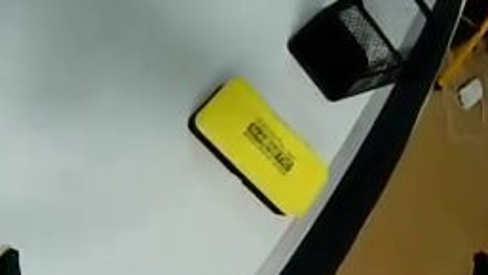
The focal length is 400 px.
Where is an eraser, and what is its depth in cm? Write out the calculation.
Pixel: (261, 145)
Opposite edges: (238, 173), (286, 125)
Size in the image = √((286 − 238)² + (173 − 125)²) = 68 px
Actual size ≈ 5.2 cm
Depth = focal length × actual size / size in the image = 400 × 5.2 / 68 = 30.6 cm
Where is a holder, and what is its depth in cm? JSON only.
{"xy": [359, 33], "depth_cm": 29.0}
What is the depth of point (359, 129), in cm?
37.3
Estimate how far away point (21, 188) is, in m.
0.225
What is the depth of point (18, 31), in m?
0.248
